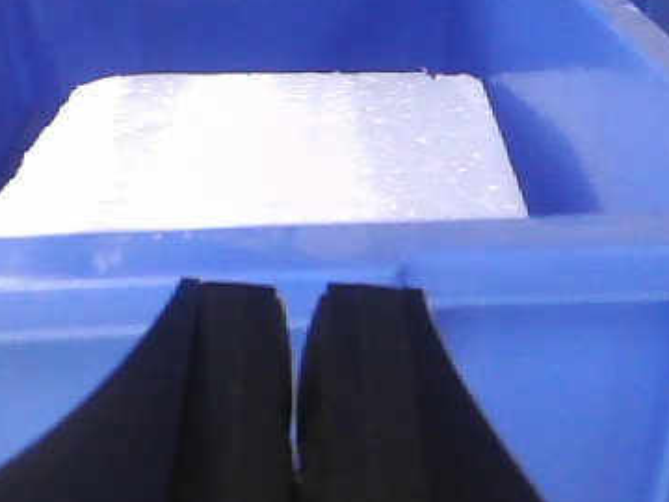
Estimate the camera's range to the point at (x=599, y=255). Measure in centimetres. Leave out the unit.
21.1
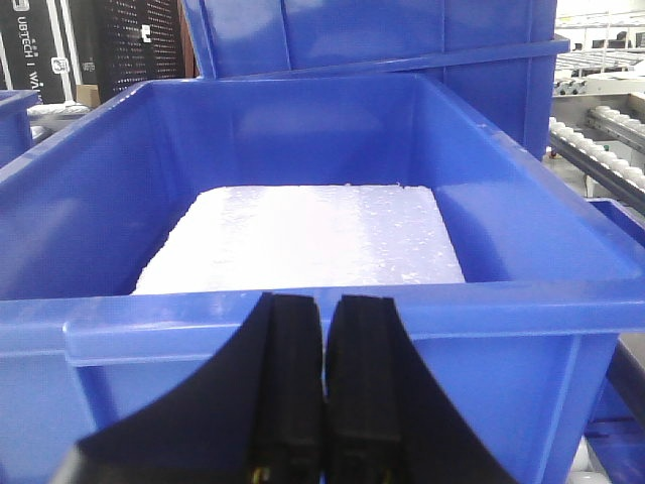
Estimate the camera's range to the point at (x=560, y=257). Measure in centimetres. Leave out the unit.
26.3
